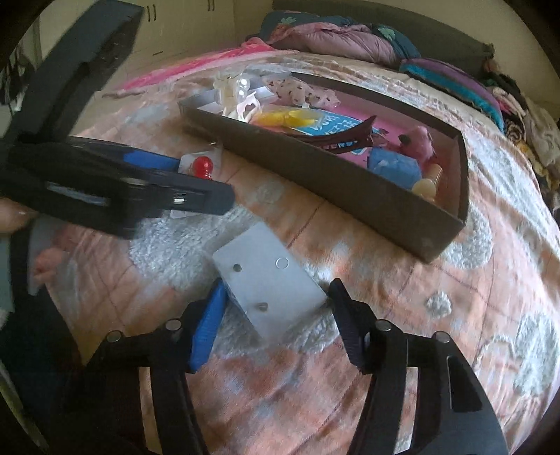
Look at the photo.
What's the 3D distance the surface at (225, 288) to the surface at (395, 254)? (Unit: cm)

I get 10.7 centimeters.

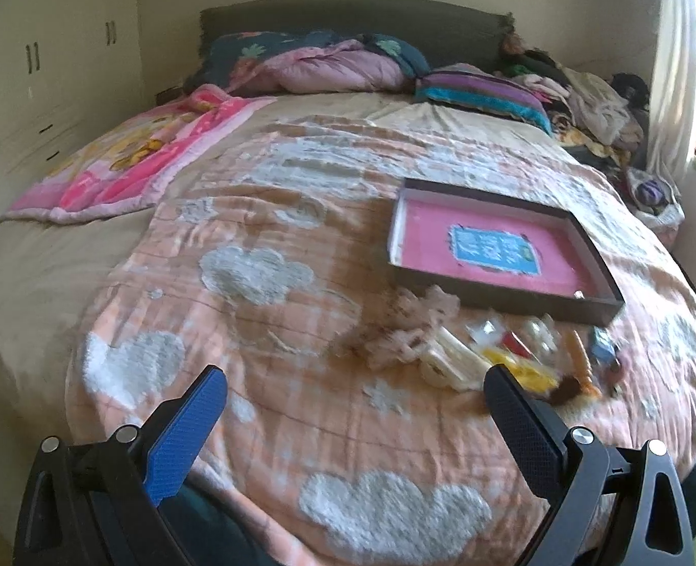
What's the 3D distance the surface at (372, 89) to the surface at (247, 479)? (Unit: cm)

I get 144.5 centimeters.

